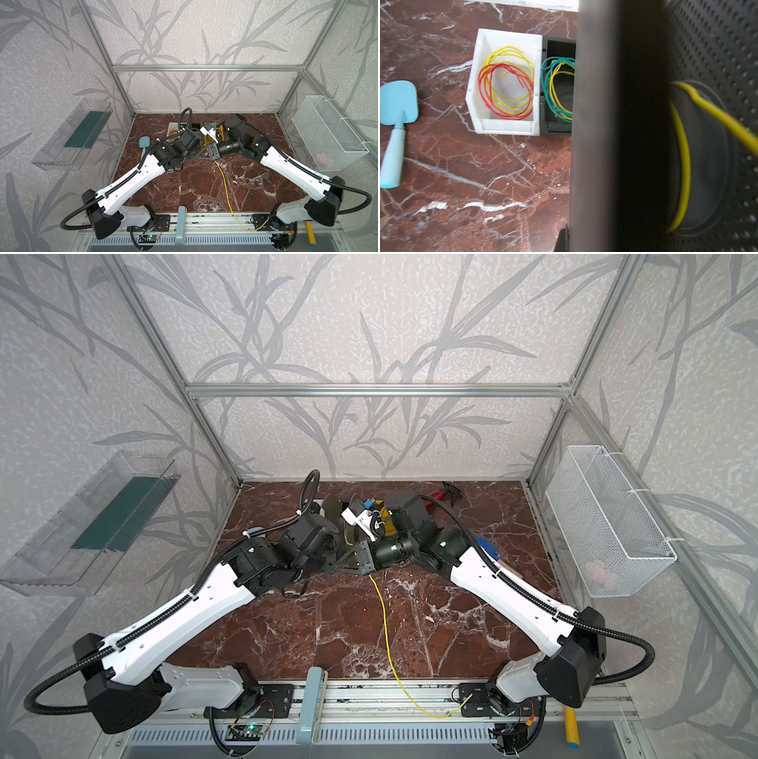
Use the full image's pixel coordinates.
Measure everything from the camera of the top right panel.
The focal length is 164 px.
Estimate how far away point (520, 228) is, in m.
0.312
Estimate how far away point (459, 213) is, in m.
0.305
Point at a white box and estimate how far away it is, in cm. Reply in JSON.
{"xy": [506, 130], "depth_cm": 31.6}
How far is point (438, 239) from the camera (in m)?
0.292
